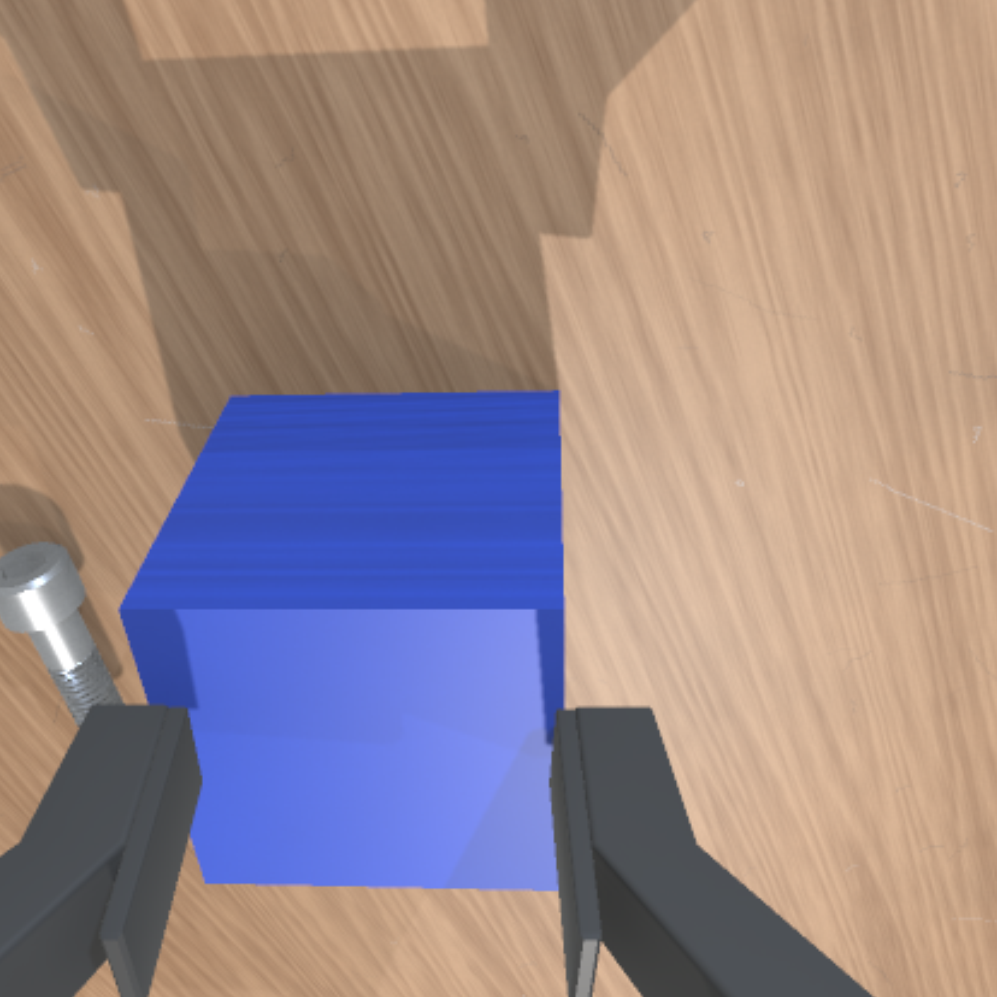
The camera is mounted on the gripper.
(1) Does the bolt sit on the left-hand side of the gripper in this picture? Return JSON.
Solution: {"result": true}
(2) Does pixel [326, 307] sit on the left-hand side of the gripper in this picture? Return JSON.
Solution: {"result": true}
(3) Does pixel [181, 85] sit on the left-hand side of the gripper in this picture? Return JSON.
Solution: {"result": true}
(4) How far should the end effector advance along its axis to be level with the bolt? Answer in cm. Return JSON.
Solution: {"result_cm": 5}
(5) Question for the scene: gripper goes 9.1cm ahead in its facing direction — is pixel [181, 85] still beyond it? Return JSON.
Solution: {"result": false}
